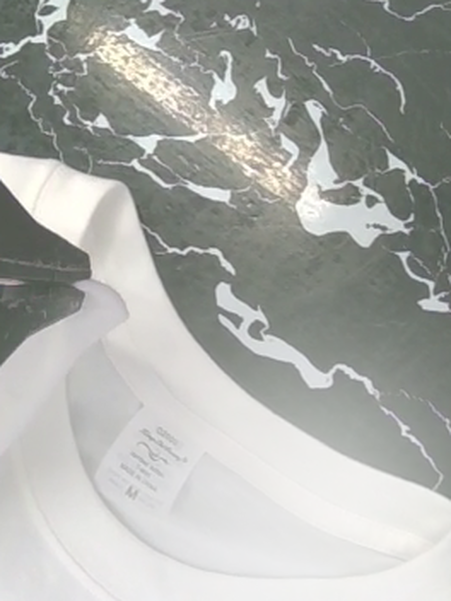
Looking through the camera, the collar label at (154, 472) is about 0.237 m away.
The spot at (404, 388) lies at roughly 0.236 m from the camera.
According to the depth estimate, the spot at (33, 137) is 0.253 m from the camera.
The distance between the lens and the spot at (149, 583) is 0.238 m.
